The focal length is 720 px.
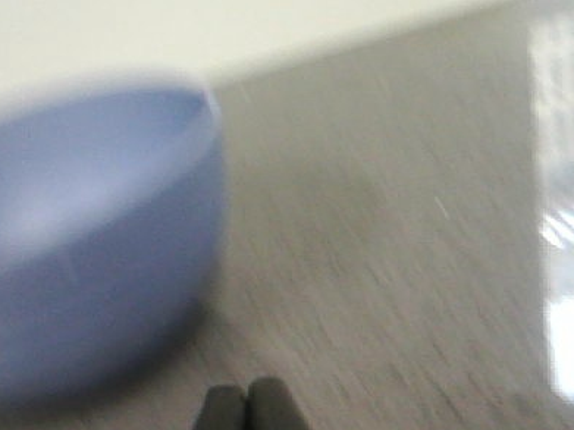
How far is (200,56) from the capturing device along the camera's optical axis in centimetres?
55.4

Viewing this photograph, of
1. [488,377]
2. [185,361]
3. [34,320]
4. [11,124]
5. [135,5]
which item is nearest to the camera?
[34,320]

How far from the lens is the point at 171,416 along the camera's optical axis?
0.23m

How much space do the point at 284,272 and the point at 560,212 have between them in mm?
112

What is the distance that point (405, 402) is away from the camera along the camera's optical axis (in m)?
0.21

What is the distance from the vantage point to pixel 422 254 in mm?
286

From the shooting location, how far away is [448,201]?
320mm

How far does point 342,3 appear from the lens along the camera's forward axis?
556 mm

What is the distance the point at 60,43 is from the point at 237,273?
0.31 m

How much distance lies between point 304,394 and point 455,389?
0.05 meters

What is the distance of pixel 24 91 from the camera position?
54.2cm

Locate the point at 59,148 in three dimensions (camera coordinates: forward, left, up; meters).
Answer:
(0.316, 0.101, 0.029)

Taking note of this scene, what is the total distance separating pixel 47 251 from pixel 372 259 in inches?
5.58

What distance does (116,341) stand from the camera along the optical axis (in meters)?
0.22

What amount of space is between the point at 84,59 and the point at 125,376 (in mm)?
348

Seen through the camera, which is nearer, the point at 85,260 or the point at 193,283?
the point at 85,260

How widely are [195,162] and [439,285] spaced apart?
0.10m

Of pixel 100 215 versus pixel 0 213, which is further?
pixel 0 213

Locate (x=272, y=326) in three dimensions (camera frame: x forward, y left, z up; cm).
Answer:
(26.4, 0.5, -4.1)

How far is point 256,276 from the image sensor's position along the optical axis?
0.981 ft

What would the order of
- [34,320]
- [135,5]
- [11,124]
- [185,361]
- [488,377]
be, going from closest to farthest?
[34,320]
[488,377]
[185,361]
[11,124]
[135,5]

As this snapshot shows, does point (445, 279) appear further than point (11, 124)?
No

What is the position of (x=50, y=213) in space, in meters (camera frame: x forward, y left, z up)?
(0.322, 0.107, 0.001)
